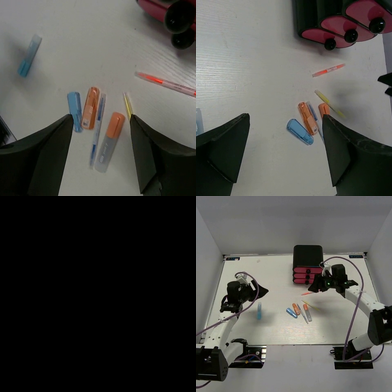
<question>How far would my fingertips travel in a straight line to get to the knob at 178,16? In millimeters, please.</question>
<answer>127 mm.</answer>
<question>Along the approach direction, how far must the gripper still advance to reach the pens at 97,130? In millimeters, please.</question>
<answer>71 mm.</answer>
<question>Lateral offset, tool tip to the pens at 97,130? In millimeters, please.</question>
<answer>Left: 16 mm.</answer>
